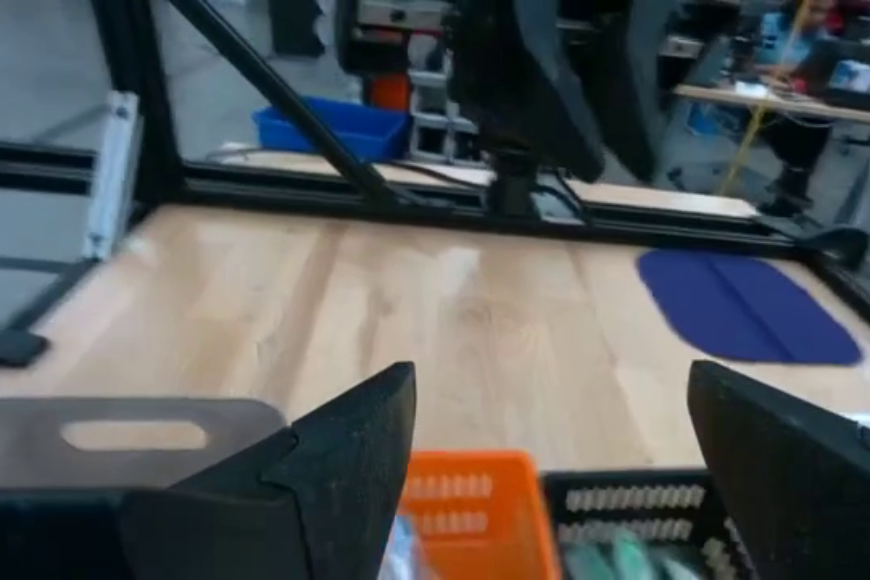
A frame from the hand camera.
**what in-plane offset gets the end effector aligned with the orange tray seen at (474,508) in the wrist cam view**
Left by 0.024 metres, down by 0.139 metres.

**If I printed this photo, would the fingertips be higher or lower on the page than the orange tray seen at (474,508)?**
Higher.

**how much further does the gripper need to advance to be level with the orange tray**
0.111 metres.

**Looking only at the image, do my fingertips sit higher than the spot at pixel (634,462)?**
Yes.

